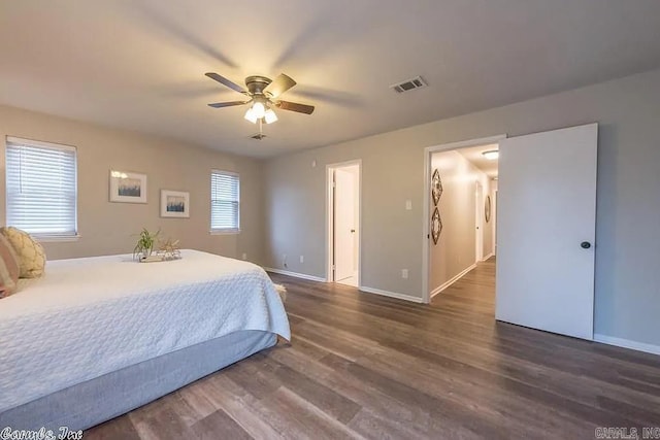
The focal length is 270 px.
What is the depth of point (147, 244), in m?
2.63
